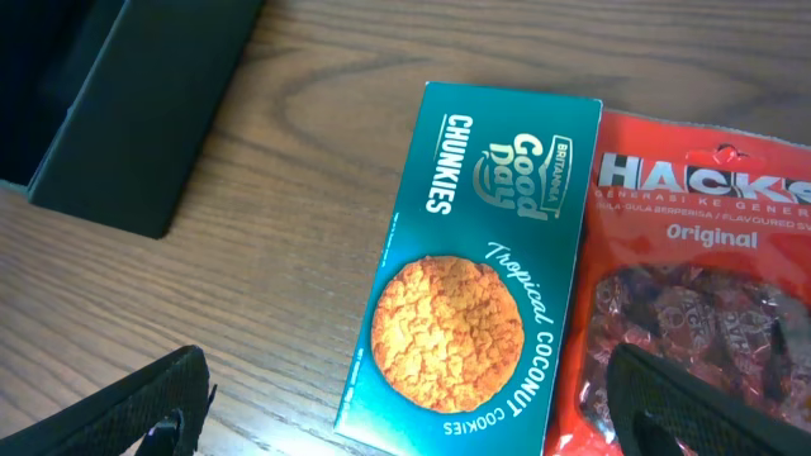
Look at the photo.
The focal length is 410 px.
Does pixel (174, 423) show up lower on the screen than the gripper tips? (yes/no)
Yes
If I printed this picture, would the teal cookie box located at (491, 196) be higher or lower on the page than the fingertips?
Higher
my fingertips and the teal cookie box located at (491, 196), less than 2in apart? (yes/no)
No
